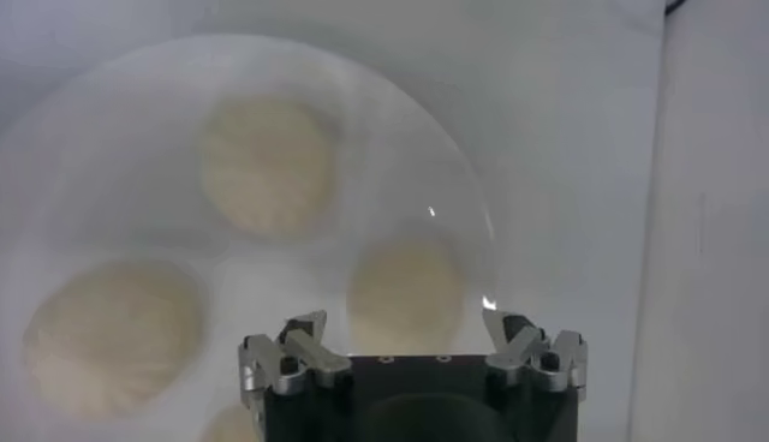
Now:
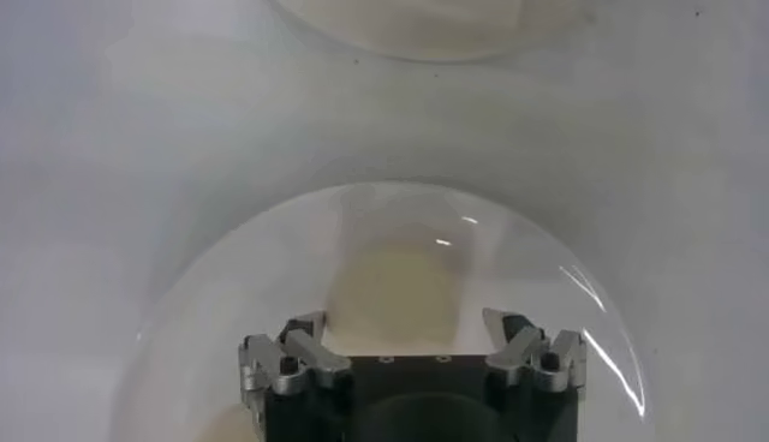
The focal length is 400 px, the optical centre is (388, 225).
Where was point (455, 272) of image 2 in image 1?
[328, 127]
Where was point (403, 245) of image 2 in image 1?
[276, 99]
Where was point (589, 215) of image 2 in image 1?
[445, 87]
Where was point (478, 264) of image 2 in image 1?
[348, 120]
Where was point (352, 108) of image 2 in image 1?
out of view
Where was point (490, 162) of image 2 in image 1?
[358, 33]
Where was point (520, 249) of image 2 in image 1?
[385, 106]
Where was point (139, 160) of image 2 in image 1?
out of view
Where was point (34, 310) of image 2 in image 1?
out of view
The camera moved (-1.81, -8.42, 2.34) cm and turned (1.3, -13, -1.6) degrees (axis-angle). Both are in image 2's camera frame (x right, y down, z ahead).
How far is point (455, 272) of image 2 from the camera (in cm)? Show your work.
In image 1: (328, 127)
Lens distortion: small
Corrected for the turn = (328, 127) rotated by (-1.3, 13, 1.6) degrees = (422, 137)
Parallax in y = 137 - 272 = -135 px
Pixels from centre = 137 - 225 = -88 px
Depth = (focal length * move down - pixels from centre * move ahead) / parallax = (400 * (-8.42) - (-88) * 2.34) / (-135) = (-3368 - (-205.92)) / (-135) = -3162.08 / (-135) = 23.4 cm
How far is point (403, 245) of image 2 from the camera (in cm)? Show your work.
In image 1: (276, 99)
Lens distortion: small
Corrected for the turn = (276, 99) rotated by (-1.3, 13, 1.6) degrees = (373, 111)
Parallax in y = 111 - 245 = -134 px
Pixels from centre = 111 - 225 = -114 px
Depth = (focal length * move down - pixels from centre * move ahead) / parallax = (400 * (-8.42) - (-114) * 2.34) / (-134) = (-3368 - (-266.76)) / (-134) = -3101.24 / (-134) = 23.1 cm
